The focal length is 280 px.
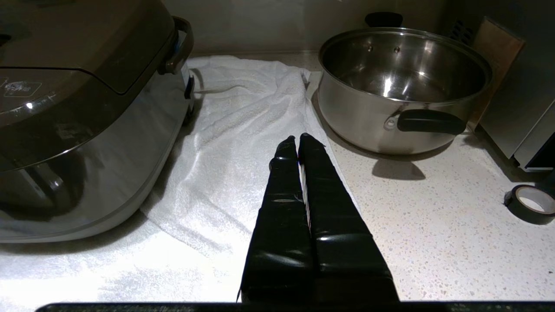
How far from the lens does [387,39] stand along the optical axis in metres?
0.52

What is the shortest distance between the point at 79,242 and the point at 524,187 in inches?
22.50

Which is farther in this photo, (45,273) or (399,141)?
(399,141)

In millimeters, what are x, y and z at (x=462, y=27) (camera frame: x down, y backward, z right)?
(-239, -502, 339)

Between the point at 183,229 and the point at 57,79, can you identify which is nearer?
the point at 57,79

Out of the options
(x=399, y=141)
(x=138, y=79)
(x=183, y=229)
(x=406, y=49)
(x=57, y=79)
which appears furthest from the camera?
(x=406, y=49)

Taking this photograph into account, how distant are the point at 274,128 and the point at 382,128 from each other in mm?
178

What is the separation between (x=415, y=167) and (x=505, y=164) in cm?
14.3

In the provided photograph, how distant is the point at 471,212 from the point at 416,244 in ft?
0.33

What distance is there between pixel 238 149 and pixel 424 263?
29.5cm

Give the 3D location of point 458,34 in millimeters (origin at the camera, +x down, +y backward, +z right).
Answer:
(-233, -517, 341)

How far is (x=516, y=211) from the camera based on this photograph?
0.36 meters

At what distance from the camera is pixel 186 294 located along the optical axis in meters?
0.29

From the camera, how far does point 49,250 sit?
12.76 inches

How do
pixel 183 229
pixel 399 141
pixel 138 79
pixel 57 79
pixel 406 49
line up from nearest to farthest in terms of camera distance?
pixel 57 79 < pixel 138 79 < pixel 183 229 < pixel 399 141 < pixel 406 49

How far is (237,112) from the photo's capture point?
0.50 meters

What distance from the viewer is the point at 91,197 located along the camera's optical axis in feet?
0.87

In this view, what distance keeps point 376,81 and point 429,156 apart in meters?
0.17

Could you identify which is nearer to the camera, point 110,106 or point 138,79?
point 110,106

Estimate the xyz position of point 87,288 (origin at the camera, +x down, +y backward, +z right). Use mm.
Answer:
(139, -295, -202)

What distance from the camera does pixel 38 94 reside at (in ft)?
0.69

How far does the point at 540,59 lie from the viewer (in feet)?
1.15

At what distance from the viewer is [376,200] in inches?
14.96
